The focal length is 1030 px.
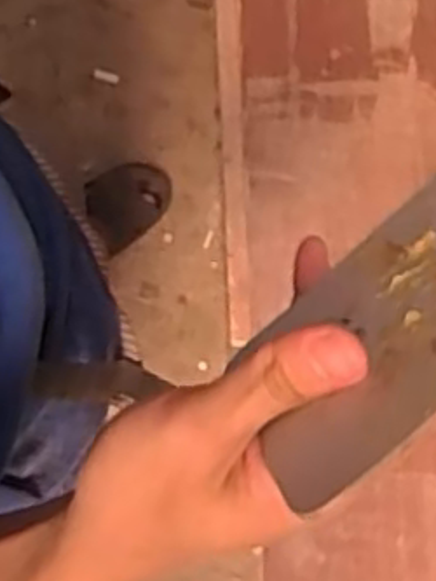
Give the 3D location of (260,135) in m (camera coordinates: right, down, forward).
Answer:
(0.028, -0.100, 0.681)

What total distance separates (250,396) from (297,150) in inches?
15.62

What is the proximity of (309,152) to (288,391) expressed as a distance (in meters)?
0.394

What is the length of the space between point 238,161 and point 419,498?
0.803 ft

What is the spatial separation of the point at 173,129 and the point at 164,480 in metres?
1.345

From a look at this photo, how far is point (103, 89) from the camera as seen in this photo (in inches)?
64.63

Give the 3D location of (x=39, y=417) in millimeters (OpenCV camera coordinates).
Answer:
(-105, 75, 605)

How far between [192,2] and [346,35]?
3.352ft

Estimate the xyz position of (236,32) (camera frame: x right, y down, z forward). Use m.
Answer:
(0.012, -0.169, 0.700)

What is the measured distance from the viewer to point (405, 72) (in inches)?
27.10

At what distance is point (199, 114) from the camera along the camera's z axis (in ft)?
5.335

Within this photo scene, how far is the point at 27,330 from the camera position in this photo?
546 mm

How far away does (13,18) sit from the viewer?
1656mm

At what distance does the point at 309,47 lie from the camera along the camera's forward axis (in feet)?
2.261

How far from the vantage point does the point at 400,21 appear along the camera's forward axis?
2.288 ft

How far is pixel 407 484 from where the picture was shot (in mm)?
626

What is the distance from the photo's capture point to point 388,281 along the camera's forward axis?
331 mm
